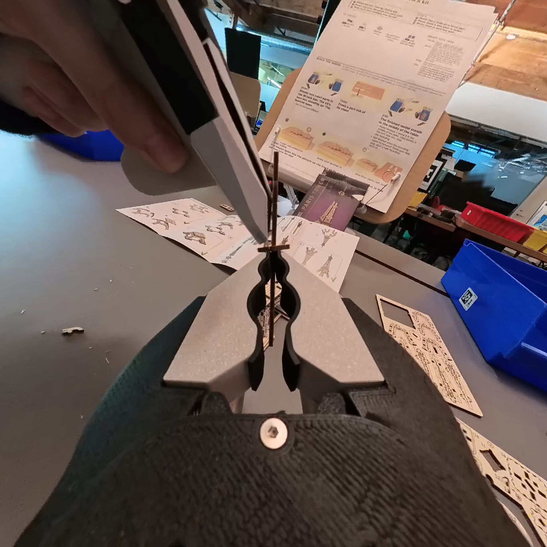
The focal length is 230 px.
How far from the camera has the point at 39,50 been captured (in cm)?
9.0

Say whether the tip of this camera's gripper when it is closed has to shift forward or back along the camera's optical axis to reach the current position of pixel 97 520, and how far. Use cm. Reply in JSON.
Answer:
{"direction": "back", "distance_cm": 11.4}

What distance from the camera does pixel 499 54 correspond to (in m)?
4.294

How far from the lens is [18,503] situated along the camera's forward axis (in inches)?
4.10

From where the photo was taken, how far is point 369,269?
0.458 metres

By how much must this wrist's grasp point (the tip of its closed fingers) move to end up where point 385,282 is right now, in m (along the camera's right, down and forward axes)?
(0.208, 0.031, 0.276)

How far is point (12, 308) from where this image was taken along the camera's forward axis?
0.175m

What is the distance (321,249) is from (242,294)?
0.270m

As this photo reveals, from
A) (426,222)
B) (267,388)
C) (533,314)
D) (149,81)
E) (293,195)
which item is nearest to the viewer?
(149,81)

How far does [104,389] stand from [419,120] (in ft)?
1.927

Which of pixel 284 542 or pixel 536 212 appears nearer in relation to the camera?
pixel 284 542

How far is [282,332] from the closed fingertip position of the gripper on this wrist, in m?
0.119

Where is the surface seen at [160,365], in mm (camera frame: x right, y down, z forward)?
(-33, 27, 68)

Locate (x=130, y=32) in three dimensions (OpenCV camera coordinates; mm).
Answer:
(-44, -74, 70)

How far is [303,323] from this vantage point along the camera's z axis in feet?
0.270

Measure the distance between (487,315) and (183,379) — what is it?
0.443 metres

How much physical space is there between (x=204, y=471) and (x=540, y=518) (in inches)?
10.83

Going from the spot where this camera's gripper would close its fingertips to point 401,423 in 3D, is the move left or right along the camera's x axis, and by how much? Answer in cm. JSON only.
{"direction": "right", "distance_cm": 3.1}

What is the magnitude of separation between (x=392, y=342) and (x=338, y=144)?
47.8 cm

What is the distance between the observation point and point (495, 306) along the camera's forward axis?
33.2cm

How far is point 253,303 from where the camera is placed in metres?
0.097

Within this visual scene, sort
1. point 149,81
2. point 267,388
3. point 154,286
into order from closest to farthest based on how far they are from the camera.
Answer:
1. point 149,81
2. point 267,388
3. point 154,286

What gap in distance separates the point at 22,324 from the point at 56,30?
7.41 inches

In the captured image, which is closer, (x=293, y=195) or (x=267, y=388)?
(x=267, y=388)

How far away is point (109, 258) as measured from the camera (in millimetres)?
254

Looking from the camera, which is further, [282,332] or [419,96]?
[419,96]

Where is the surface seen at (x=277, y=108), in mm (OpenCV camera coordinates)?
(9, -351, 487)
